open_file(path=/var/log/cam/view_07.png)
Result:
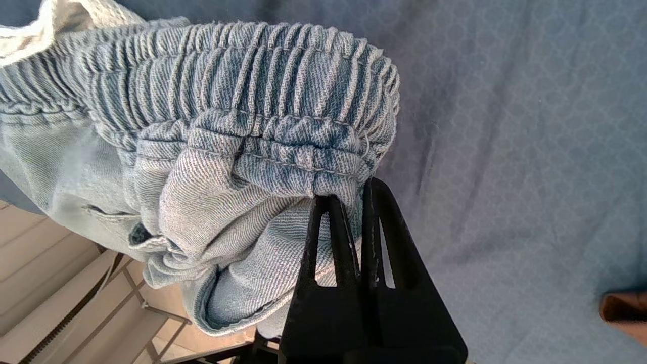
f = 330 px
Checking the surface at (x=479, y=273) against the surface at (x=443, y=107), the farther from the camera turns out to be the surface at (x=479, y=273).
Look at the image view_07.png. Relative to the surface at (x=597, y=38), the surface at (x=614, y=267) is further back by two inches.
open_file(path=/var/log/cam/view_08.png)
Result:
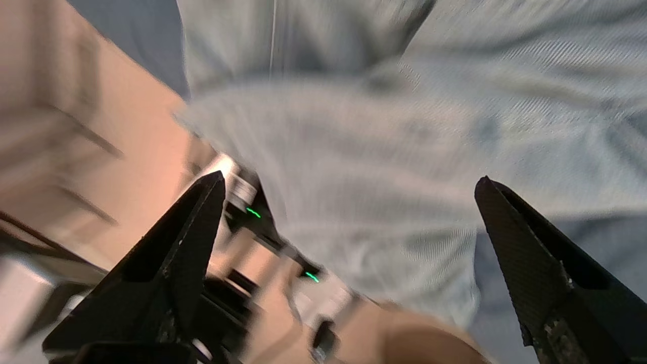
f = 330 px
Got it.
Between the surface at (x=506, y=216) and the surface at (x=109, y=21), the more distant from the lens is the surface at (x=109, y=21).
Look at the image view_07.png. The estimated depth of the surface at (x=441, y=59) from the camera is six inches.
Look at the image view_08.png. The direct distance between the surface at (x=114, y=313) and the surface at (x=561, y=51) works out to eight inches.
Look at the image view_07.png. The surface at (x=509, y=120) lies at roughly six inches from the camera.
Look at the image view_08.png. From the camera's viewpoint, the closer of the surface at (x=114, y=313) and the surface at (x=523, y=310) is the surface at (x=114, y=313).
